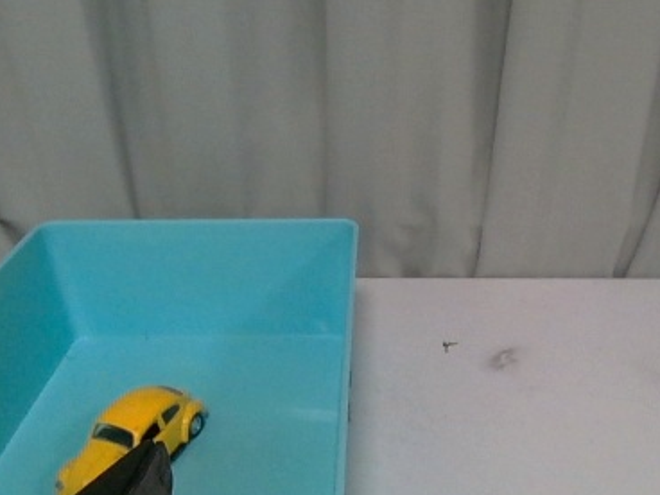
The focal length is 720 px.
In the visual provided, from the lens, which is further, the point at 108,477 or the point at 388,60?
the point at 388,60

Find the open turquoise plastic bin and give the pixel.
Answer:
(330, 449)

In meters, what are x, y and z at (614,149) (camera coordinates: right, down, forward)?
(0.227, -0.078, 0.562)

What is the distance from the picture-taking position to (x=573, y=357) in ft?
1.809

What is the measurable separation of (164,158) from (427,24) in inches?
9.20

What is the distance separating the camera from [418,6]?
52.3cm

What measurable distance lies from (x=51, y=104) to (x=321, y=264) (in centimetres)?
24.1

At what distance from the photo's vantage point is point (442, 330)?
590 millimetres

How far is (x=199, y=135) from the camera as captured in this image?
0.583 m

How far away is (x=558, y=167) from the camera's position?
57.1cm

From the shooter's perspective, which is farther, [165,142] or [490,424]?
[165,142]

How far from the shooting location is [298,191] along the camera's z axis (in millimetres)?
597

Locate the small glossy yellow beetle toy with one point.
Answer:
(131, 438)

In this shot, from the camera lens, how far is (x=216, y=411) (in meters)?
0.494

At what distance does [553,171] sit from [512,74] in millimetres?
88

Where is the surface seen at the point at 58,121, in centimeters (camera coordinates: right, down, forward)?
(-20.8, -9.6, 57.4)

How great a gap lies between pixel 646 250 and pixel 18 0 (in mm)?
533

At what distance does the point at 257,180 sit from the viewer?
1.955 ft

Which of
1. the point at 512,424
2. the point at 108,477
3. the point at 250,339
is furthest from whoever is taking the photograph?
the point at 250,339
